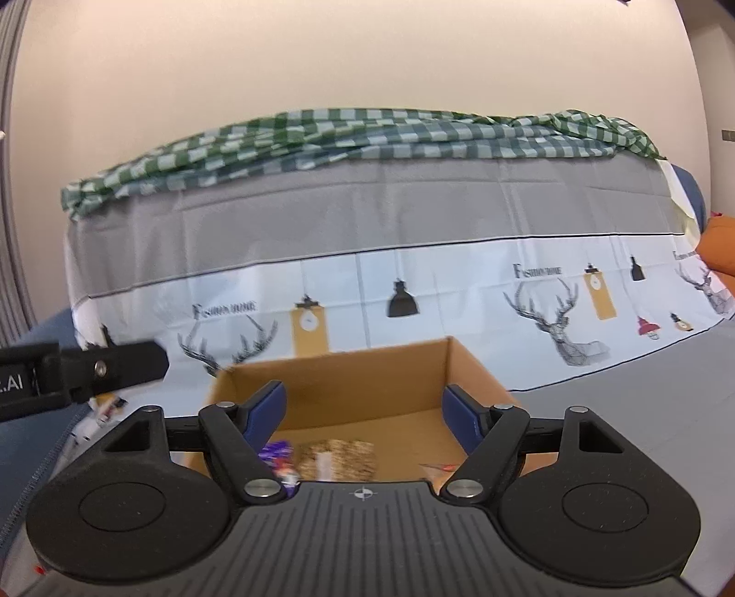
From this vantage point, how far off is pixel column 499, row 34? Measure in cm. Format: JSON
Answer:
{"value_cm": 69.0}
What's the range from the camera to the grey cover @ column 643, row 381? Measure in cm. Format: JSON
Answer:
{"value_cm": 43.9}
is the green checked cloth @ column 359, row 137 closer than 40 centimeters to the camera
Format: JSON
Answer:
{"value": false}
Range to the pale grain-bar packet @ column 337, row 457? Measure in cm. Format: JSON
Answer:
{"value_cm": 32.7}
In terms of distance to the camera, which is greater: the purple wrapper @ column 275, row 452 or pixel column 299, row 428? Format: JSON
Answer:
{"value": "pixel column 299, row 428"}
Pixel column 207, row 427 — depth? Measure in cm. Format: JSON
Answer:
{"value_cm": 7.7}
